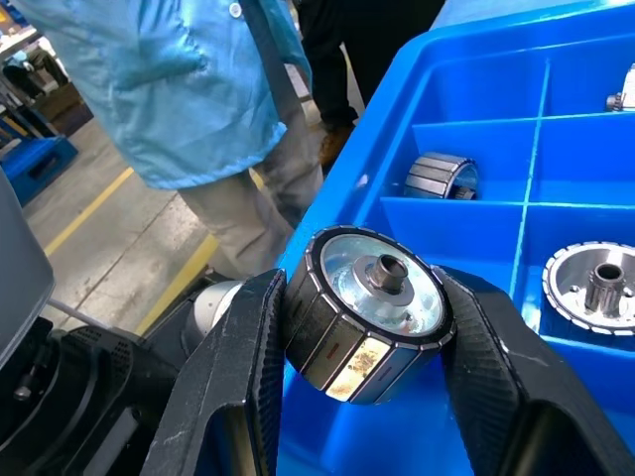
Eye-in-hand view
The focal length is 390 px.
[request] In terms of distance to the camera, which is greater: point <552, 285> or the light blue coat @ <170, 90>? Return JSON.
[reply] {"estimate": "light blue coat @ <170, 90>"}
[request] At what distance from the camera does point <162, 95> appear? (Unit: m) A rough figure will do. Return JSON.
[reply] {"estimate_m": 0.58}
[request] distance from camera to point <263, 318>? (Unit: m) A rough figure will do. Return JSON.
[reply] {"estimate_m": 0.07}
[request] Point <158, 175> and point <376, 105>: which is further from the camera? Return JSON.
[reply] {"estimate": "point <158, 175>"}
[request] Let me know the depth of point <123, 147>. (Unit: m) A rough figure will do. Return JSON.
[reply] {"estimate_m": 0.62}
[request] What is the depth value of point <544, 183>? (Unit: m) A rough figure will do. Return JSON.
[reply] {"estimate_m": 0.17}
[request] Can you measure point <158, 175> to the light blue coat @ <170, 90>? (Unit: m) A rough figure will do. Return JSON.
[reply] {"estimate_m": 0.15}
